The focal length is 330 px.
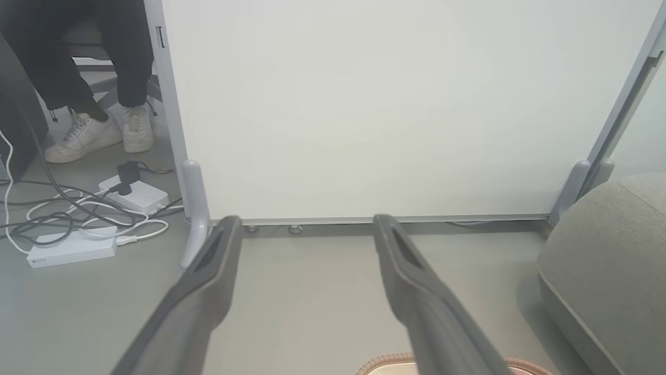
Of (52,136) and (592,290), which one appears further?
(52,136)

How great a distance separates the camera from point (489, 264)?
2.805ft

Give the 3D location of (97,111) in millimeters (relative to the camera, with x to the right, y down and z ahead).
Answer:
(-930, -301, 1237)

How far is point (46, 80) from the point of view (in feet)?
3.404

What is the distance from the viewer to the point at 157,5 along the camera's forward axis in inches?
21.50

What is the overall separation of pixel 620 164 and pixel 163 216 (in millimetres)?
1261

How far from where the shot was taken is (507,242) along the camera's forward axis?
0.938 meters

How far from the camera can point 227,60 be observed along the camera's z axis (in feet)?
2.000

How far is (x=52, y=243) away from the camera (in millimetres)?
755

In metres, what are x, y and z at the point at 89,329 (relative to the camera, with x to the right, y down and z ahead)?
(-0.486, 0.284, 0.602)

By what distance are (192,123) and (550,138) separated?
820 millimetres

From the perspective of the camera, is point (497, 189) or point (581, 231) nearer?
point (581, 231)

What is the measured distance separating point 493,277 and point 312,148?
0.545 metres

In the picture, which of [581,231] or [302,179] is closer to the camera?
[581,231]

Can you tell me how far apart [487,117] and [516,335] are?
1.543 feet

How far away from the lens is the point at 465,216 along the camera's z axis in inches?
35.56

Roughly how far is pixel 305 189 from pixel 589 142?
70.9 cm

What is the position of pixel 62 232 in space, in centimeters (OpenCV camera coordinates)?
(-70.6, 11.8, 79.5)

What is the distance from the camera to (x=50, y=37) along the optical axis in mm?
993

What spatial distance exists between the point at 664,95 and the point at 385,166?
68.4 cm

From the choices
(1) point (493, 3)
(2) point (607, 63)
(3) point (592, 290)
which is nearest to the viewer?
(3) point (592, 290)

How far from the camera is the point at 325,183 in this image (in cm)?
78.4

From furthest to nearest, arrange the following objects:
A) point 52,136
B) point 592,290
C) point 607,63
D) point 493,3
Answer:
point 52,136
point 607,63
point 493,3
point 592,290
